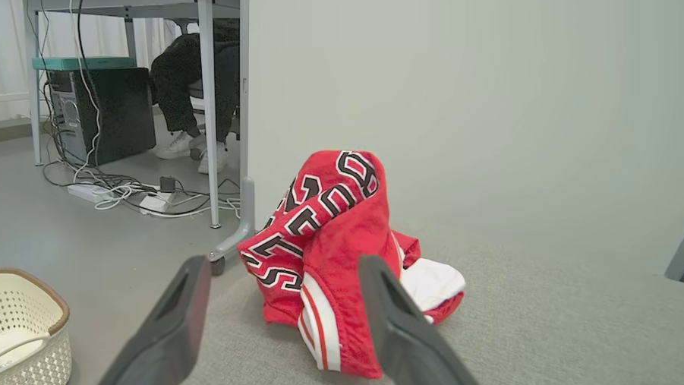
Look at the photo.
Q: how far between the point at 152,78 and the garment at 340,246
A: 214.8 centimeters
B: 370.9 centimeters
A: A: 214.8 centimeters
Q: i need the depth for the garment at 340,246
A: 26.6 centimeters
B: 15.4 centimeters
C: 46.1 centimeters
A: A: 26.6 centimeters
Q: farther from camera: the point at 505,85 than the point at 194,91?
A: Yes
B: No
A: B: No
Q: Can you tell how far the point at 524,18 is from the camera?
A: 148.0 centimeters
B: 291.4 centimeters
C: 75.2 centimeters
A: C: 75.2 centimeters
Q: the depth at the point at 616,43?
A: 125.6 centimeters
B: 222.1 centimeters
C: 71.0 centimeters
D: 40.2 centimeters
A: C: 71.0 centimeters
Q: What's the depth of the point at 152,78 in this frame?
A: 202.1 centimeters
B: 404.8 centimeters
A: A: 202.1 centimeters
